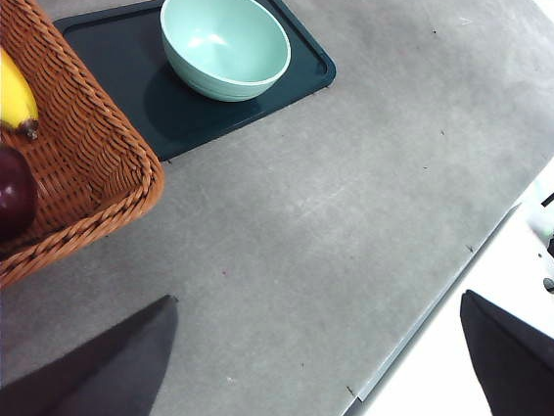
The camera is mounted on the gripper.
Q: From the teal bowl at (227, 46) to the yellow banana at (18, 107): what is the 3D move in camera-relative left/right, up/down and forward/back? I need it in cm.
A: 10.9 left, 9.9 down, 16.8 back
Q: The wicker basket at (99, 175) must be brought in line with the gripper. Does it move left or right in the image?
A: right
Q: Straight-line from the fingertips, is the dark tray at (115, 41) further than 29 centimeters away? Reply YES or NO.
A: YES.
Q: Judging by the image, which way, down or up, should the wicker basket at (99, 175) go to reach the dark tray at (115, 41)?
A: up
